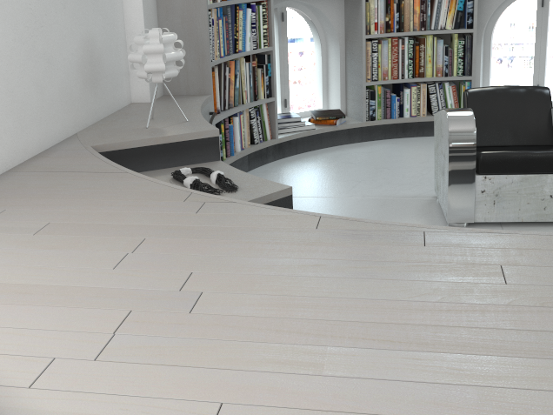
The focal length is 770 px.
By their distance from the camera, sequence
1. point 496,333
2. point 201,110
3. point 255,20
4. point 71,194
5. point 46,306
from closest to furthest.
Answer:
point 496,333 < point 46,306 < point 71,194 < point 201,110 < point 255,20

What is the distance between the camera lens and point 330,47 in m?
6.77

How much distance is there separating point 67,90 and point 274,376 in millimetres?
2765

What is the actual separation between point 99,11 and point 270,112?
196cm

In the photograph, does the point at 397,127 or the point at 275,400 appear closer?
the point at 275,400

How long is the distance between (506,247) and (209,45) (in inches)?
125

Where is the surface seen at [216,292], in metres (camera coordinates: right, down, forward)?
(-0.16, 0.23, 2.09)

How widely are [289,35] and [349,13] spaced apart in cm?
2016

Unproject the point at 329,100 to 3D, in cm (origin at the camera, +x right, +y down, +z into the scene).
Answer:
(47, -96, 695)

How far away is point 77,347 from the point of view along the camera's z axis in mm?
1817

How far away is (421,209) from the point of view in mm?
4870

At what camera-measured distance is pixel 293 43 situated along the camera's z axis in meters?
26.4

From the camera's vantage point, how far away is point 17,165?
3.50 metres

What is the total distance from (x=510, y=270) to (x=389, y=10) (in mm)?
4576

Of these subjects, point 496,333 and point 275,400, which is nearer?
point 275,400

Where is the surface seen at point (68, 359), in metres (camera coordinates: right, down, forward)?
(-0.48, 0.35, 1.76)

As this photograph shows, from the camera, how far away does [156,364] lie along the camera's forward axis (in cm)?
173

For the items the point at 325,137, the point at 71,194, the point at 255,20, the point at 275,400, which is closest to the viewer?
the point at 275,400

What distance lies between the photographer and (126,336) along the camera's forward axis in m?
1.86

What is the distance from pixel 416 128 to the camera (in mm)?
6699

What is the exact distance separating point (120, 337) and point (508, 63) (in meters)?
29.9

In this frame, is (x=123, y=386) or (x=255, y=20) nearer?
(x=123, y=386)

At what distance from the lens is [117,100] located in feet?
15.5
